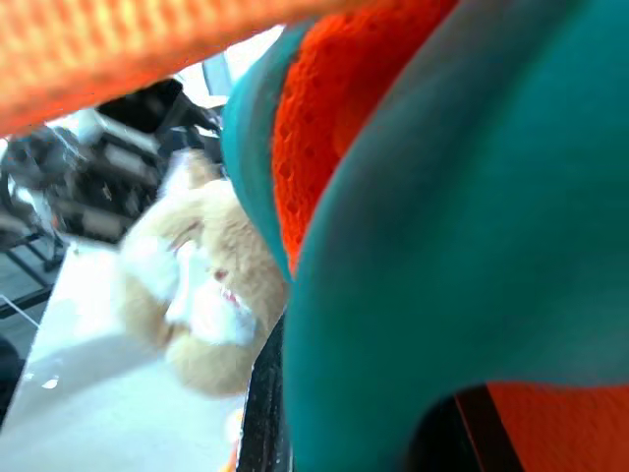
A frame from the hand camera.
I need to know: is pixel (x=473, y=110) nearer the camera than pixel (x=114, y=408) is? Yes.
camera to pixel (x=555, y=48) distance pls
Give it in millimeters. 48 millimeters.
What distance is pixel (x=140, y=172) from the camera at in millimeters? 191 millimeters.
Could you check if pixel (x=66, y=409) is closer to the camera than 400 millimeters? Yes.
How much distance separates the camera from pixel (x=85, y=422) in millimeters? 294 millimeters.
